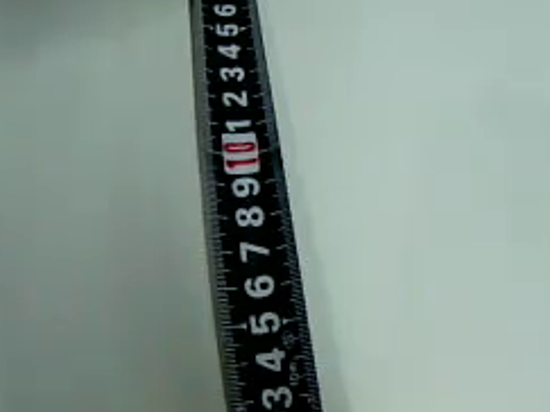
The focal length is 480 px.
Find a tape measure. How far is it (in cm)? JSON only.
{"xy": [268, 356], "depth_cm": 11.7}
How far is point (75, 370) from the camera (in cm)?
13.6
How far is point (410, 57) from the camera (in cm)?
15.9
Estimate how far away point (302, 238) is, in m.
0.14
